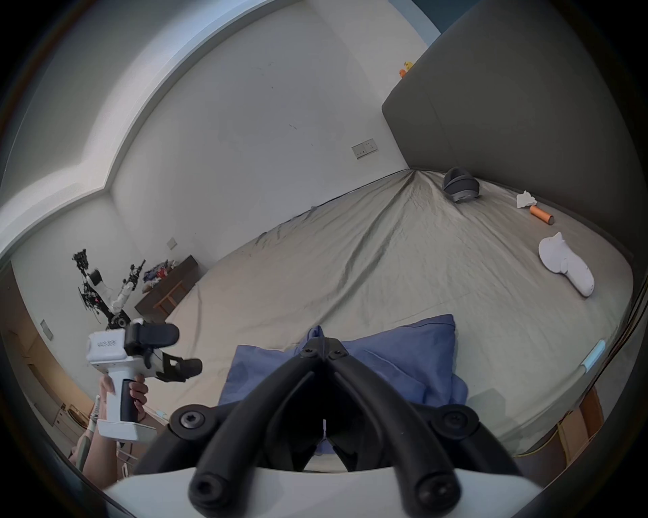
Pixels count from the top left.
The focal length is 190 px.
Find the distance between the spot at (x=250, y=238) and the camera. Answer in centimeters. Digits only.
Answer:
165.6
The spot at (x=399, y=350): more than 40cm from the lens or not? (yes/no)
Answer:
no
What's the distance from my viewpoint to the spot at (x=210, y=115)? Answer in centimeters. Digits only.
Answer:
112.2
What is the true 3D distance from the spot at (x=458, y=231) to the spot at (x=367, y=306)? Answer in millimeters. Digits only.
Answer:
272
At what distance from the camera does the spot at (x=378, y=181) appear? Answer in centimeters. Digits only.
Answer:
122.9
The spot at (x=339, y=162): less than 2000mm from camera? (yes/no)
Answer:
yes
